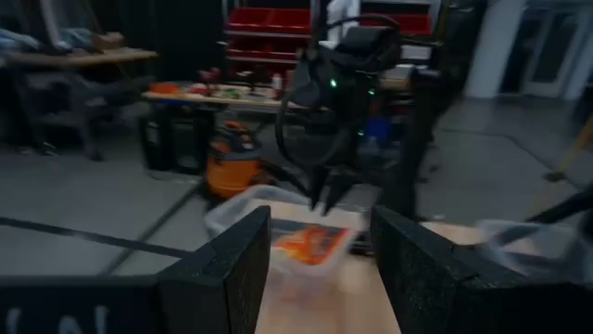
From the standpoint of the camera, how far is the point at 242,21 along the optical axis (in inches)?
158.41

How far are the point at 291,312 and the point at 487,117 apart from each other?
583.5 cm

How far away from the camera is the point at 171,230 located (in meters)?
2.133

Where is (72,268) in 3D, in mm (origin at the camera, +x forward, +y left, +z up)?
(1757, 1337, -584)

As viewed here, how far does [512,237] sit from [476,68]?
6.169m

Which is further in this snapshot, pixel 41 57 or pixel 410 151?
pixel 41 57

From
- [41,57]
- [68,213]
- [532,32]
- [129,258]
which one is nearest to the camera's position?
[129,258]

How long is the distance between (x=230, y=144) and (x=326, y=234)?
72.41 inches

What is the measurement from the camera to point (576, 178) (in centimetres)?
311.0

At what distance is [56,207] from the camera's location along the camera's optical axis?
2317 millimetres

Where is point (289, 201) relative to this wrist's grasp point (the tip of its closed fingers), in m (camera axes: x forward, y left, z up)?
(0.556, 0.030, -0.052)

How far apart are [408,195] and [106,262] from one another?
6.273 feet

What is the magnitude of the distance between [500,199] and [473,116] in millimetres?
3000

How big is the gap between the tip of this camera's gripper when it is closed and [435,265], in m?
0.048

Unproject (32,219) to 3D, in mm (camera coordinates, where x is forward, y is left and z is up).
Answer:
(2166, 1939, -362)

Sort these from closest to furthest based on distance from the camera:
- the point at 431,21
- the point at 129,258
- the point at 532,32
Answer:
the point at 129,258 < the point at 431,21 < the point at 532,32

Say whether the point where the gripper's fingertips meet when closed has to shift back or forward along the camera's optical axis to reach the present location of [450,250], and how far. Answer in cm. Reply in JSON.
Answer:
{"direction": "back", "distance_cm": 3.8}

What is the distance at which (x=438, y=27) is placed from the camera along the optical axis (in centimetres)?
384.5

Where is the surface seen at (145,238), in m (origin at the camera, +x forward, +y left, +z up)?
(2.033, 1.040, -0.470)

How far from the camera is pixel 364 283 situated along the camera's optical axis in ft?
2.057

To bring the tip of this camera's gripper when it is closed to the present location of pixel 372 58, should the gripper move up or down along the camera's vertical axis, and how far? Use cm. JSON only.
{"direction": "up", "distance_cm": 16.1}

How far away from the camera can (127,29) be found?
13.964 feet

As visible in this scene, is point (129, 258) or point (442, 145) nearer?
point (129, 258)

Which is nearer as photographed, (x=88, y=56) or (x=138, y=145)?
(x=88, y=56)

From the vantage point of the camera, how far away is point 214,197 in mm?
2539

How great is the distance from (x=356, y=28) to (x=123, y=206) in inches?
98.46

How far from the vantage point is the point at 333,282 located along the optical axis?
2.056 ft
